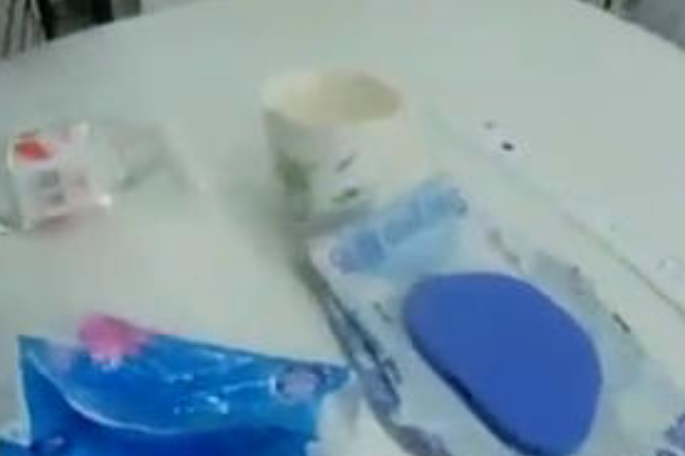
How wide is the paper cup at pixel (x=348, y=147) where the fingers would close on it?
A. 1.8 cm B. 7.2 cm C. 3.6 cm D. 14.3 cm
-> B
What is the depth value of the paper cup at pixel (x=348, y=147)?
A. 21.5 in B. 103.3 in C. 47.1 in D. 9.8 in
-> D
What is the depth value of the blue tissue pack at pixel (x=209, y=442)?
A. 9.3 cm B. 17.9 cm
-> B
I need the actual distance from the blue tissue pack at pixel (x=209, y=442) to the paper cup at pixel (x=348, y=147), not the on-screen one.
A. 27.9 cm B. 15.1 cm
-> B
